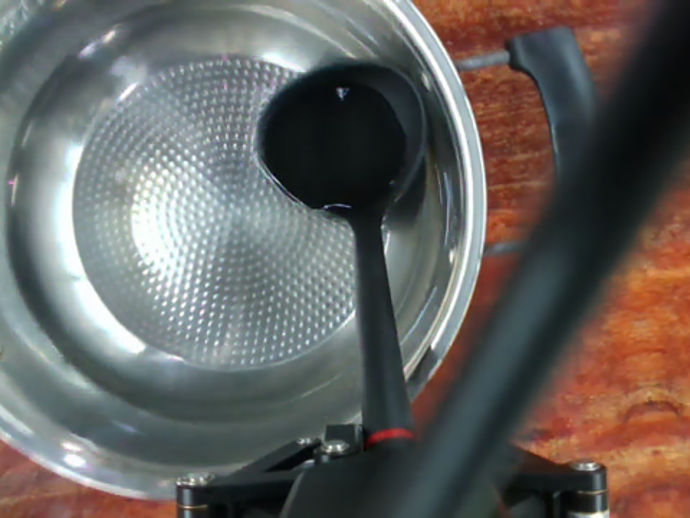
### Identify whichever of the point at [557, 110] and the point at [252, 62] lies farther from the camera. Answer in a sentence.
The point at [252, 62] is further.

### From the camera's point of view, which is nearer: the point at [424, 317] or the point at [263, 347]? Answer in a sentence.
I'd say the point at [424, 317].

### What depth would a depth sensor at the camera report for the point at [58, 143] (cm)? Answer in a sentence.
The camera is 40 centimeters from the point at [58, 143].

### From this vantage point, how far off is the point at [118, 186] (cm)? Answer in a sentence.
It's 40 centimeters away.

